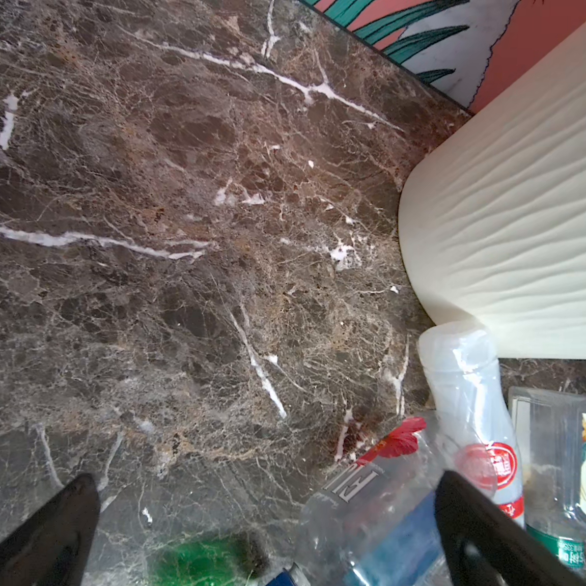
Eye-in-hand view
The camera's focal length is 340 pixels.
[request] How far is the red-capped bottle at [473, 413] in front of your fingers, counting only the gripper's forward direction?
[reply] Along the tool axis, the red-capped bottle at [473, 413] sits beyond the tool tip by 136mm.
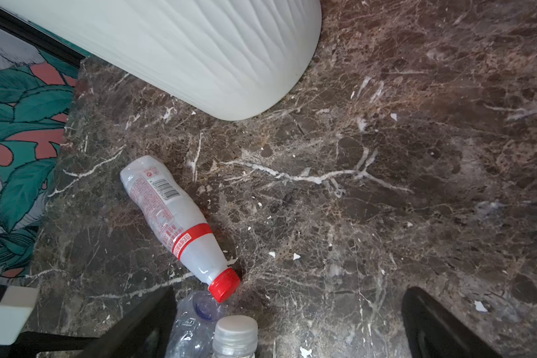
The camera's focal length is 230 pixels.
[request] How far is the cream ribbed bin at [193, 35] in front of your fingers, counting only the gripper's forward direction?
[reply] Along the tool axis, the cream ribbed bin at [193, 35] sits beyond the tool tip by 139mm.
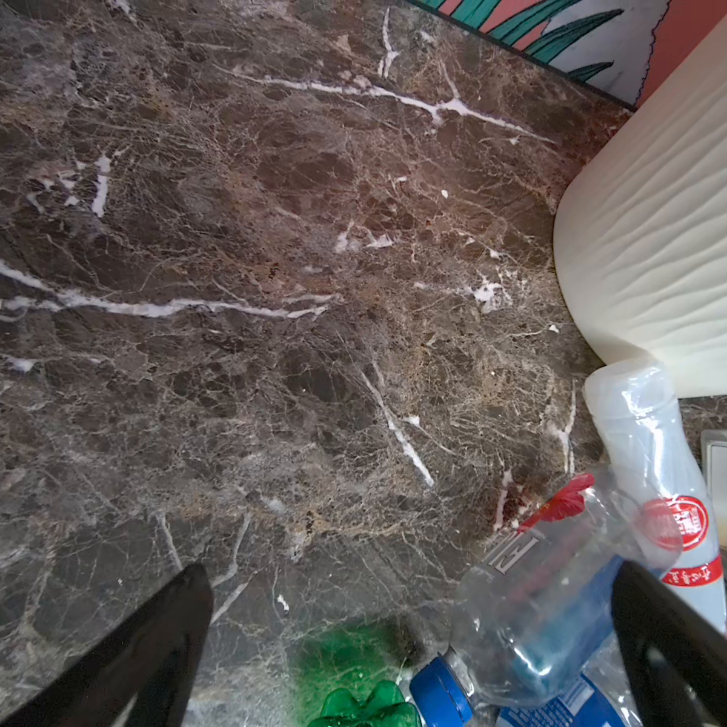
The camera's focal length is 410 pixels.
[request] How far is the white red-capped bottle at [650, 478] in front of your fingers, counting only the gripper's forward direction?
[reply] Along the tool axis, the white red-capped bottle at [650, 478] sits beyond the tool tip by 146mm.
